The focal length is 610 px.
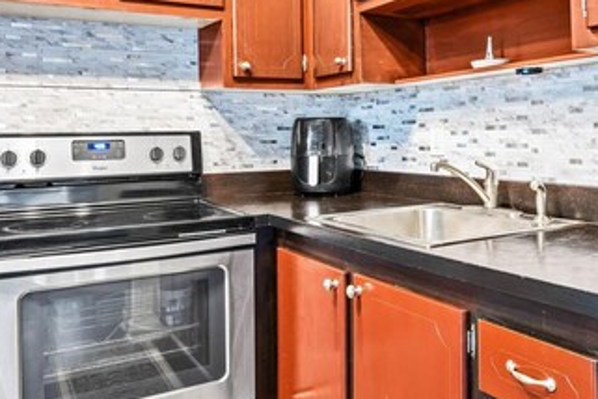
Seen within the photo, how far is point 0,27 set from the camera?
2329 mm

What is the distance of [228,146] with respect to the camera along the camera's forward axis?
2.70 m

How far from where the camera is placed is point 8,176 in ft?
7.52

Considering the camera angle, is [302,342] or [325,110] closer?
[302,342]

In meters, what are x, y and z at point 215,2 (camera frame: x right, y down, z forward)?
(-0.32, -0.76, 2.35)

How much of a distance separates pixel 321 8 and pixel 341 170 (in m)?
0.69

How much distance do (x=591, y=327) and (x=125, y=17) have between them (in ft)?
6.51

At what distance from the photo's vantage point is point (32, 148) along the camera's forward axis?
233 cm

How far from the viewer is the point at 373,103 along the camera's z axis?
270cm

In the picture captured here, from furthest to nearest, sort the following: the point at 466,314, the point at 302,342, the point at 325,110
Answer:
the point at 325,110 → the point at 302,342 → the point at 466,314

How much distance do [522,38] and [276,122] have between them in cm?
123

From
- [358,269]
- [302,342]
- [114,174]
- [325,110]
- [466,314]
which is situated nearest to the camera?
[466,314]

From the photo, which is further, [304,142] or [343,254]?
[304,142]

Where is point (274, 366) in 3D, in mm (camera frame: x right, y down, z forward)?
(-74, 573, 2208)

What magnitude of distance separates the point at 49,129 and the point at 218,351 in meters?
1.06

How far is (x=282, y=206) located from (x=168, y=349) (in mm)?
628

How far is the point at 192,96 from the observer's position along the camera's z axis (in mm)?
2620

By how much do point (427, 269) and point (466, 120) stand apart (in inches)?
38.8

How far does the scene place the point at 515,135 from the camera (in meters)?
1.96

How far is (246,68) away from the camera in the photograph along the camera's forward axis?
2.41m

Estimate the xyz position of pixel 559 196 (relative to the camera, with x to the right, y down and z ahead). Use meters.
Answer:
(0.79, -0.01, 1.77)

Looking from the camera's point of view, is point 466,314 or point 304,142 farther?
point 304,142

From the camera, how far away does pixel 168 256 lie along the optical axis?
1.95 metres
